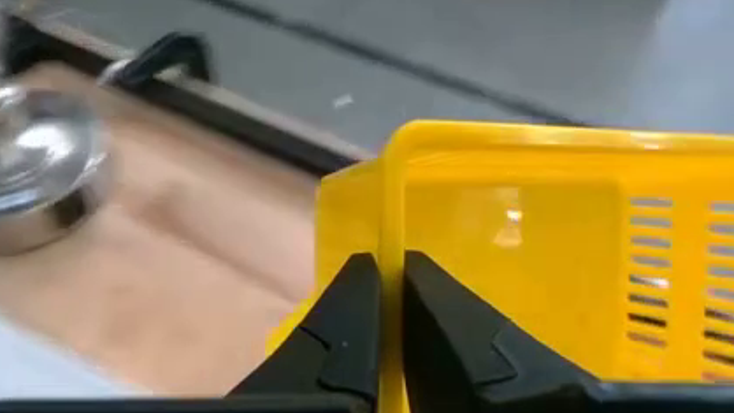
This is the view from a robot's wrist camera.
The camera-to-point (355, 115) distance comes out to 6.4 ft.
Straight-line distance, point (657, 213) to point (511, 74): 6.9 ft.
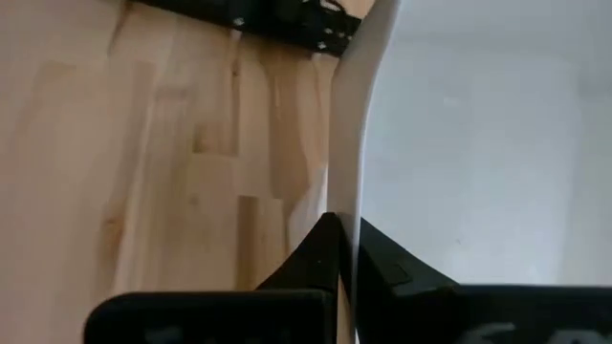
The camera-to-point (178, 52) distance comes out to 1.1 ft.
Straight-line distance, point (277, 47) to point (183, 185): 0.7 ft.
